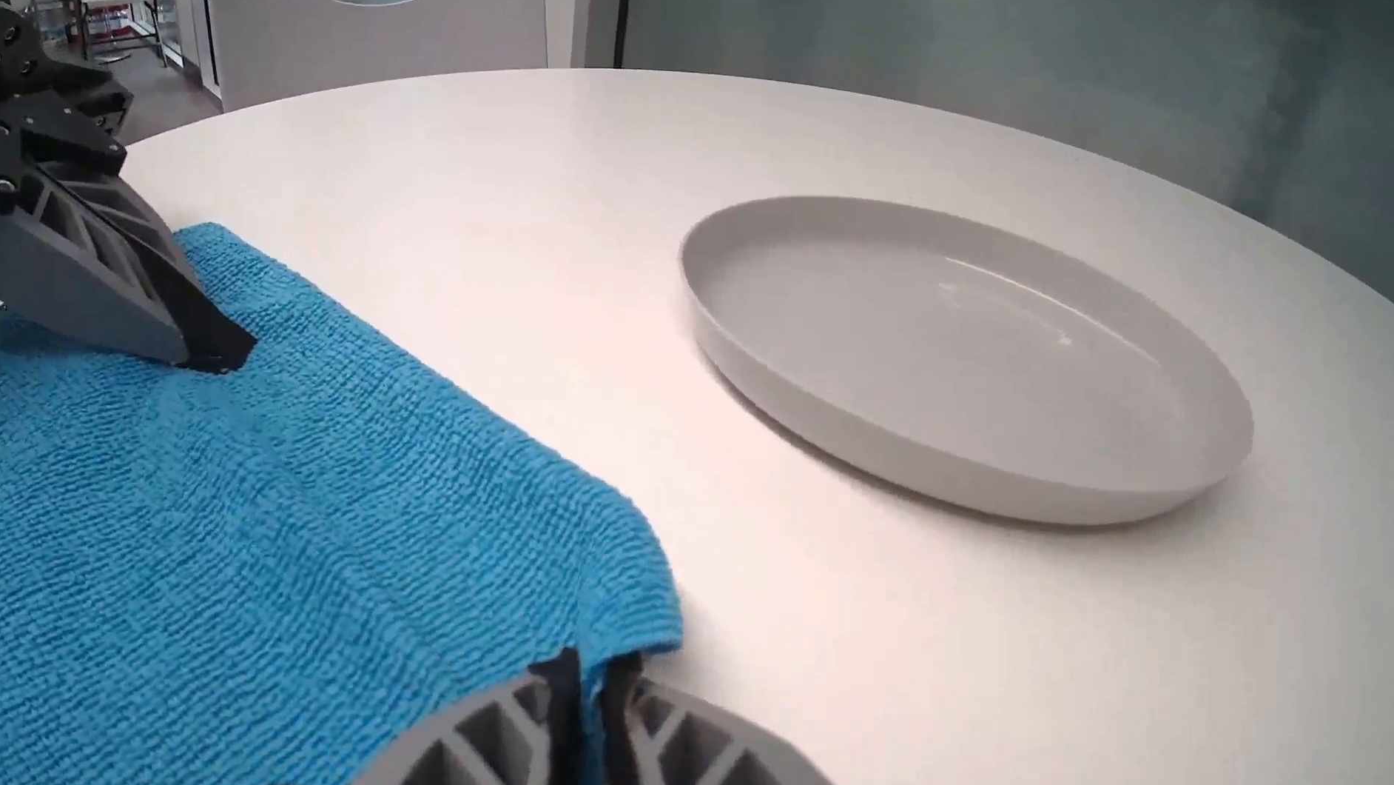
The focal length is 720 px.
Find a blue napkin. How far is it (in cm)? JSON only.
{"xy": [118, 594], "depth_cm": 12.6}
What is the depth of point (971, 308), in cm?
26.2
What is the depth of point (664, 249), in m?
0.28
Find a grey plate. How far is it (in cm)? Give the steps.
Pixel: (946, 354)
Edge pixels: (685, 276), (1249, 449)
Apparent span = sqrt((1249 - 685)^2 + (449 - 276)^2) = 590 px
Physical span ≈ 17.3 cm
Depth = focal length * physical span / apparent span = 720 * 17.3 / 590 = 21.1 cm
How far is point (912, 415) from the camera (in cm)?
20.3
